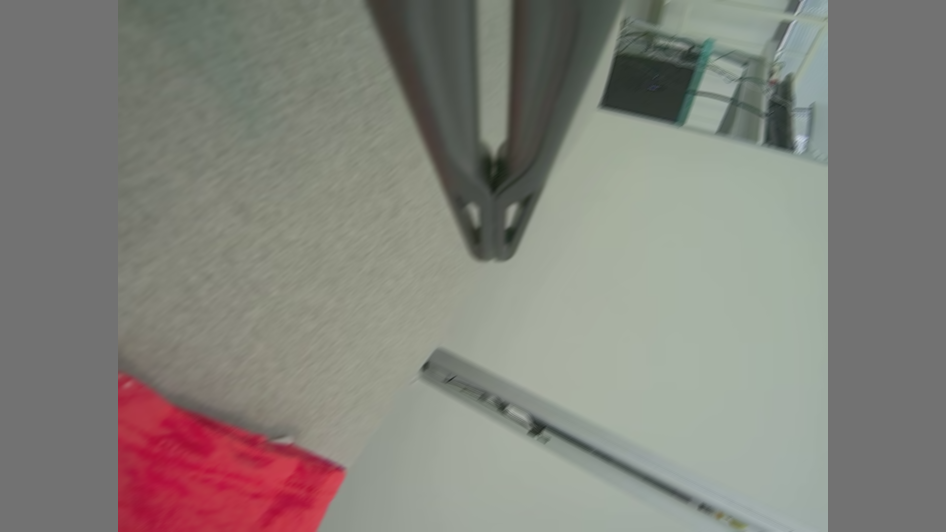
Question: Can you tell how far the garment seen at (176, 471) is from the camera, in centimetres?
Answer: 13.1 cm from the camera.

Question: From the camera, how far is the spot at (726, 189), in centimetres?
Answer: That's 93.7 cm.

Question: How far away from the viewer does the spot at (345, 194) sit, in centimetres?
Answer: 19.0 cm from the camera.

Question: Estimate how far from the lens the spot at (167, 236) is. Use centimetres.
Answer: The spot at (167, 236) sits about 12.7 cm away.

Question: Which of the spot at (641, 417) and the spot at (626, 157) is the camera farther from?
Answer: The spot at (626, 157), I'd say.

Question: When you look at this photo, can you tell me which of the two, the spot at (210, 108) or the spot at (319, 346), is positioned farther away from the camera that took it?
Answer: Looks like the spot at (319, 346).

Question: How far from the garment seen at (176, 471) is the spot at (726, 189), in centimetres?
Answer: 116.2 cm

